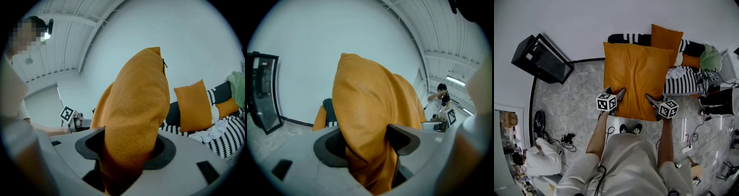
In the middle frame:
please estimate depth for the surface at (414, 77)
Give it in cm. 170.9 centimeters
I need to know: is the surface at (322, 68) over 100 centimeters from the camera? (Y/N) N
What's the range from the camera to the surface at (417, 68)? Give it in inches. 63.5 inches
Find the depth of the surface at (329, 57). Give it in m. 0.542 meters
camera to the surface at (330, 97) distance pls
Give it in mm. 727 millimeters
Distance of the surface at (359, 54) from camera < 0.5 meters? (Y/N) N
